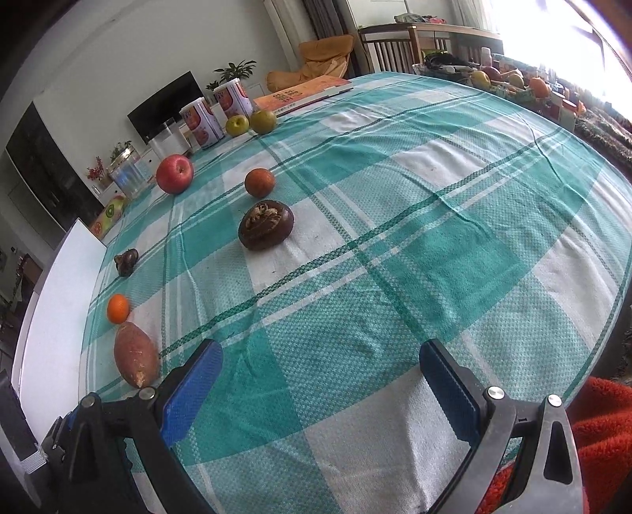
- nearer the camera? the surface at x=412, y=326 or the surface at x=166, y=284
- The surface at x=412, y=326.
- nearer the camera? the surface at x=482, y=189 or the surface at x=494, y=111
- The surface at x=482, y=189.
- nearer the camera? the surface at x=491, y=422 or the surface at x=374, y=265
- The surface at x=491, y=422.
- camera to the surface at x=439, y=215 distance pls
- Roughly 16.7 cm.
